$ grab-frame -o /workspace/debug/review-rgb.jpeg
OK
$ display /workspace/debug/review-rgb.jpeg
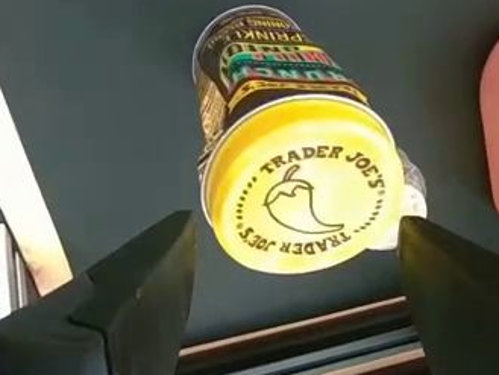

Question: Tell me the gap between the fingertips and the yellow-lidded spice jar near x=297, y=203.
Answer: around 1.1 cm

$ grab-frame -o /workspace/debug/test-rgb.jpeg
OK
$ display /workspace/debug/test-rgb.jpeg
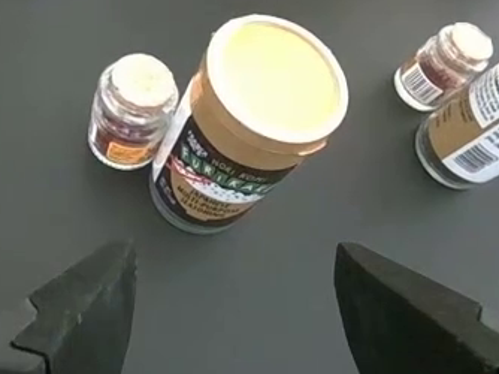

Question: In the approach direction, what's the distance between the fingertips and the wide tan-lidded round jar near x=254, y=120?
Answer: around 7.3 cm

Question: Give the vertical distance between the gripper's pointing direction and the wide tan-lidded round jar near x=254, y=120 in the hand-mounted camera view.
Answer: 1.3 cm up

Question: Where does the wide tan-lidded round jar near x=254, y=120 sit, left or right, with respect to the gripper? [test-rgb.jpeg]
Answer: right

